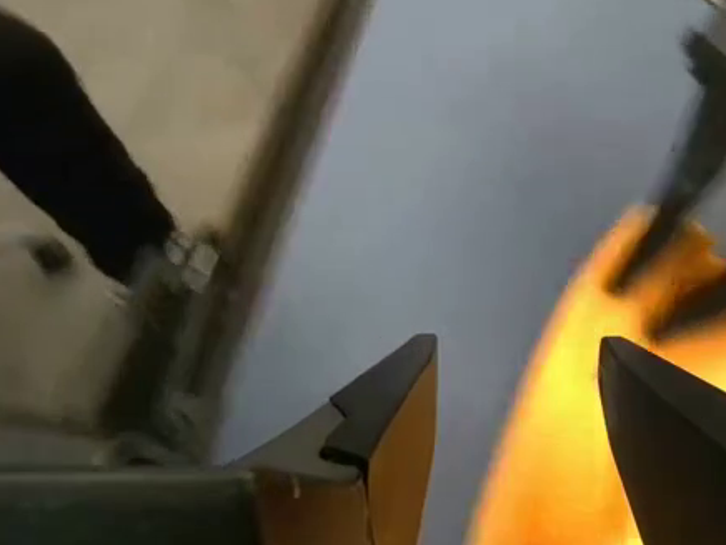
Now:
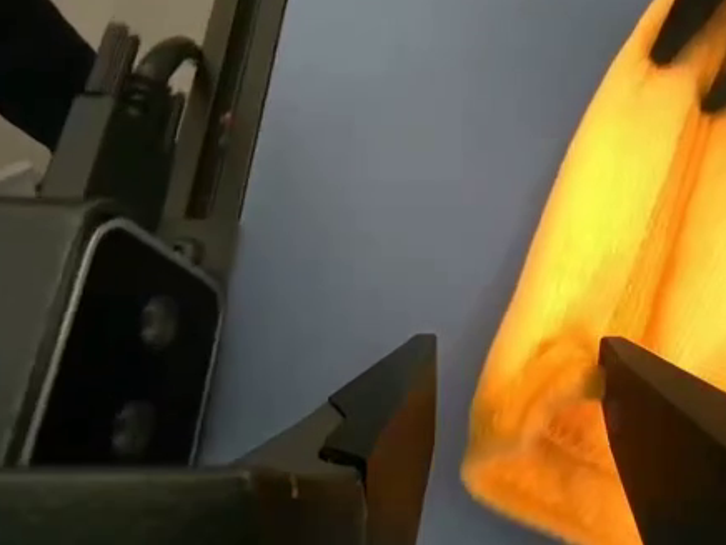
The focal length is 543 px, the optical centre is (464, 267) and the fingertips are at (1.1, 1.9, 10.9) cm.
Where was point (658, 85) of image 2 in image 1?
[610, 311]
